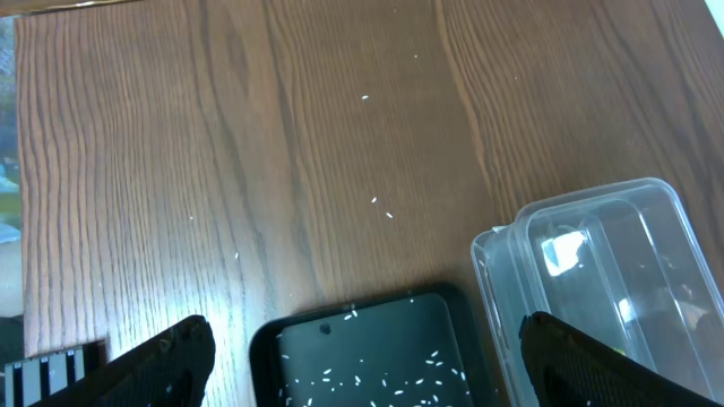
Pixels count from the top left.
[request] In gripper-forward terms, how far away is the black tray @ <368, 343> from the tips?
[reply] 6.8 inches along the approach axis.
